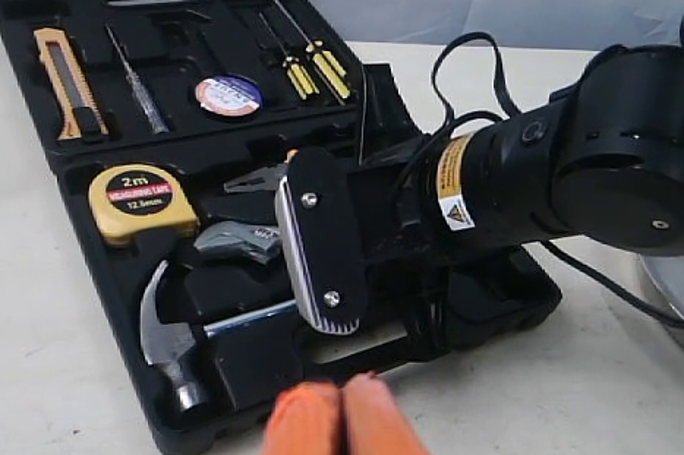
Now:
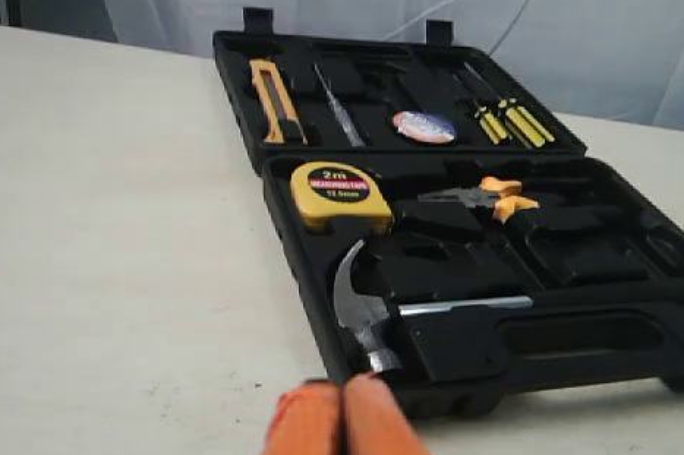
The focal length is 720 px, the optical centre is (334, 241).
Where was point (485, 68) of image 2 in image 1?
[292, 1]
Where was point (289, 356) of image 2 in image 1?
[105, 393]
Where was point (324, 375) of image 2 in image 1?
[141, 405]
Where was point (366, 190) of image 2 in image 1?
[169, 194]
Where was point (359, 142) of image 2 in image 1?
[161, 127]
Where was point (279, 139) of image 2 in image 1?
[75, 134]
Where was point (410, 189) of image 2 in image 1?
[216, 178]
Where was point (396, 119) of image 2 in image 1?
[198, 90]
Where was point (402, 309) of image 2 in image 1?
[208, 330]
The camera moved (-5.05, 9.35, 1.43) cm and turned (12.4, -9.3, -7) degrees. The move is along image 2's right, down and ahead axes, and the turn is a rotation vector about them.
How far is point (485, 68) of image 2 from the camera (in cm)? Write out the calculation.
Match in image 1: (292, 1)
Lens distortion: small
With the camera's turn undone = (292, 1) rotated by (-12.4, 9.3, 7) degrees = (428, 168)
Parallax in y = 168 - 68 = 100 px
Pixels from centre = 168 - 241 = -73 px
Depth = (focal length · move down - pixels from centre · move ahead) / parallax = (720 · 9.35 - (-73) · 1.43) / 100 = (6732 - (-104.39)) / 100 = 6836.39 / 100 = 68.4 cm
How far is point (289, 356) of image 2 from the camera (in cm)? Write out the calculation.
Match in image 1: (105, 393)
Lens distortion: small
With the camera's turn undone = (105, 393) rotated by (-12.4, 9.3, 7) degrees = (191, 532)
Parallax in y = 532 - 356 = 176 px
Pixels from centre = 532 - 241 = 291 px
Depth = (focal length · move down - pixels from centre · move ahead) / parallax = (720 · 9.35 - 291 · 1.43) / 176 = (6732 - 416.13) / 176 = 6315.87 / 176 = 35.9 cm
